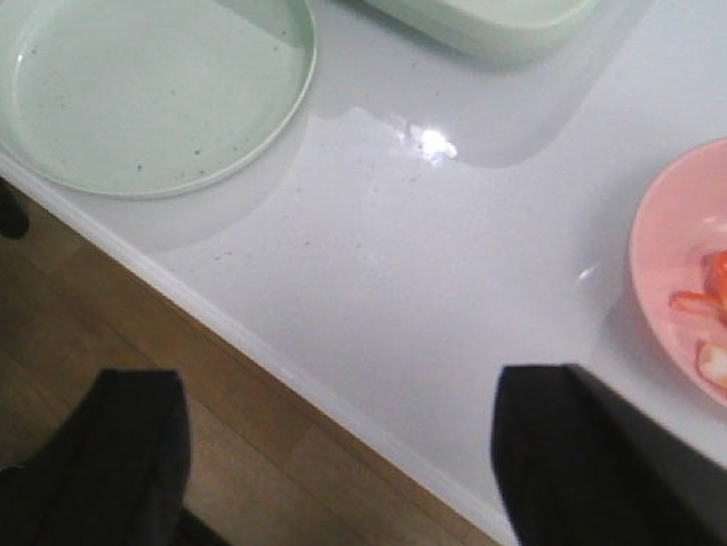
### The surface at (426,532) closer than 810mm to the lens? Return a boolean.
false

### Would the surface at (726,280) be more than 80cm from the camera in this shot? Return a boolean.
false

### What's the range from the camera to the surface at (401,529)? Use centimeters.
The surface at (401,529) is at a depth of 104.5cm.

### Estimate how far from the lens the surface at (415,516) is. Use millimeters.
The surface at (415,516) lies at roughly 1051mm from the camera.

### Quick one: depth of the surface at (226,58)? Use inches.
Measured from the camera, the surface at (226,58) is 15.8in away.

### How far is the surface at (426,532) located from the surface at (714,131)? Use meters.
The distance from the surface at (426,532) to the surface at (714,131) is 0.791m.

